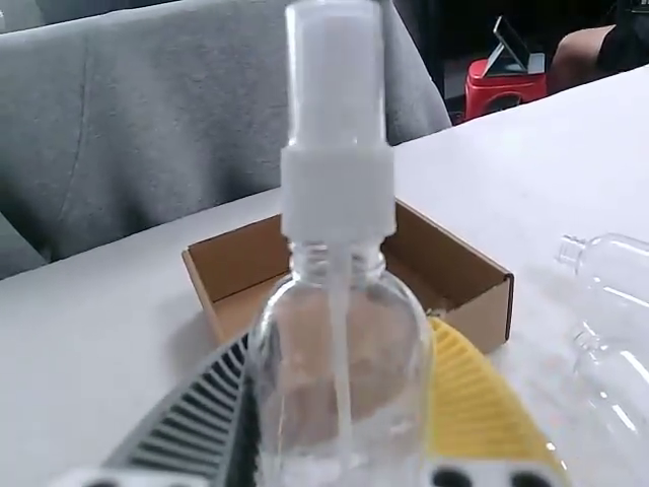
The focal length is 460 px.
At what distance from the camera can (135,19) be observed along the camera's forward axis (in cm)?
36.5

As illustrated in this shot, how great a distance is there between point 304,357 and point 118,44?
365 millimetres

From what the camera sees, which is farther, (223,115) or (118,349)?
(223,115)

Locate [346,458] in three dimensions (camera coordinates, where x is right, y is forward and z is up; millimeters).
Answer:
(4, 97, -45)

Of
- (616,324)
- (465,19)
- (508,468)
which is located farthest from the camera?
(465,19)

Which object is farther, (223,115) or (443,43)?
(443,43)

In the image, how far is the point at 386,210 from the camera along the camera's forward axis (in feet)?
0.29

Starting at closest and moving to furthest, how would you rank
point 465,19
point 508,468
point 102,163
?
point 508,468
point 102,163
point 465,19

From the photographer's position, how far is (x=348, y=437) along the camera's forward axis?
97 millimetres

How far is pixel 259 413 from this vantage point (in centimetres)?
10.1

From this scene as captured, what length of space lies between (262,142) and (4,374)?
282 millimetres

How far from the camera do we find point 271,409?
0.328 ft

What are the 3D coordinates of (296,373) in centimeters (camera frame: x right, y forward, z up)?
(-0.6, 9.6, -2.7)

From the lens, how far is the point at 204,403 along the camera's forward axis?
0.299ft

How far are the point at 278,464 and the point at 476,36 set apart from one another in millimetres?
1828

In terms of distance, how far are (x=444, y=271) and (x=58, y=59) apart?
1.108 ft

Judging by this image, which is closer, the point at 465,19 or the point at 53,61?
the point at 53,61

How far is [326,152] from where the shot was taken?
8.4cm

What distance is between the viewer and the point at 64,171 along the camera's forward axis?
40.8 cm

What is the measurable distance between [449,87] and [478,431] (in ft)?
5.92

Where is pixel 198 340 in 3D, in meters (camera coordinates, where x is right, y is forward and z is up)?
(-0.089, 0.319, -0.067)

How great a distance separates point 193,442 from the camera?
3.26 inches

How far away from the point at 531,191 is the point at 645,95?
0.877 feet
